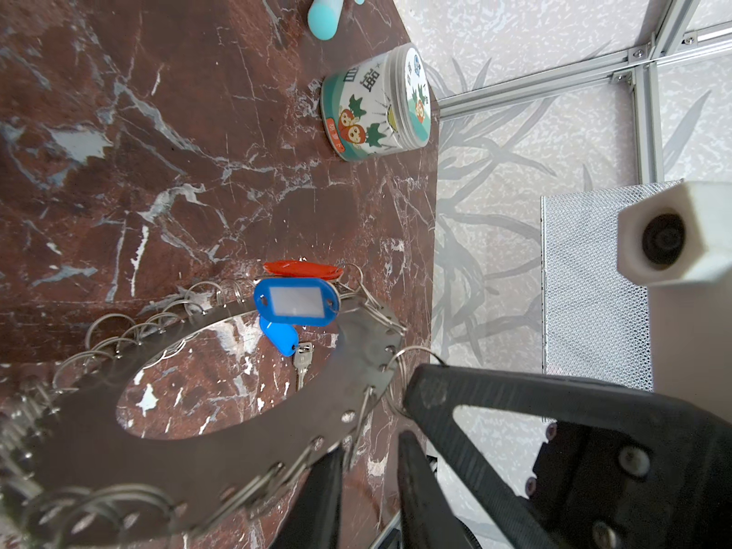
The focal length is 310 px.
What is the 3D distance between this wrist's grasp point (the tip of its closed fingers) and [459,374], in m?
0.037

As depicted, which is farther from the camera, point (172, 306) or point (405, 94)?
point (405, 94)

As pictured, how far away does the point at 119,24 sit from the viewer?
0.517 ft

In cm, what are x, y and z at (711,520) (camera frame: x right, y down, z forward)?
(9.0, 5.9, 7.9)

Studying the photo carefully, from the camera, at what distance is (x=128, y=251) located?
16.1cm

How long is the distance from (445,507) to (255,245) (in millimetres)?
206

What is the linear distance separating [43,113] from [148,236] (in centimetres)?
6.1

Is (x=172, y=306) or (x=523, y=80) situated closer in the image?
(x=172, y=306)

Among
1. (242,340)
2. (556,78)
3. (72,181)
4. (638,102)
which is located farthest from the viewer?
(556,78)

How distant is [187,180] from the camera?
188mm

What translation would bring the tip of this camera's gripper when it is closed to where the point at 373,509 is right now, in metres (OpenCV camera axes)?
(0.009, 0.232, 0.303)

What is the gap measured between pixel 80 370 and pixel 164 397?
0.146ft

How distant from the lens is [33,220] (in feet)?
0.431

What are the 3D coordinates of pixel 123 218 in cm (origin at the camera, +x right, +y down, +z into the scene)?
(-12.4, -2.7, 16.0)

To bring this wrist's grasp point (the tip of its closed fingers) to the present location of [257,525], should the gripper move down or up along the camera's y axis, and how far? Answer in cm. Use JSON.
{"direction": "down", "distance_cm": 12.6}

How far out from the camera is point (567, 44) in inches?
21.89

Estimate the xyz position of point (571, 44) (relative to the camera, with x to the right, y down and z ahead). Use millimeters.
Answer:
(375, -392, 555)

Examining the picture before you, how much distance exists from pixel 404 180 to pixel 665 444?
1.469 ft

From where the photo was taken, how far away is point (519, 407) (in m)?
0.098

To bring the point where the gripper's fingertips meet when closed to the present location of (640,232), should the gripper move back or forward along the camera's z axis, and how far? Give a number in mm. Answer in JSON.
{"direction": "forward", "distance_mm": 24}

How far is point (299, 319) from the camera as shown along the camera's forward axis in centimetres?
14.7

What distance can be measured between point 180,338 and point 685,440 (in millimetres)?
219

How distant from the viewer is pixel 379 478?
411mm

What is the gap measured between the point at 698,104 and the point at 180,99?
77.5 centimetres

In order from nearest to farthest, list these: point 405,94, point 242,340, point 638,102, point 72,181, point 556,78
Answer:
point 72,181, point 242,340, point 405,94, point 638,102, point 556,78

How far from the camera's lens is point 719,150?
0.498 meters

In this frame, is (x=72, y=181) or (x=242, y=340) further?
(x=242, y=340)
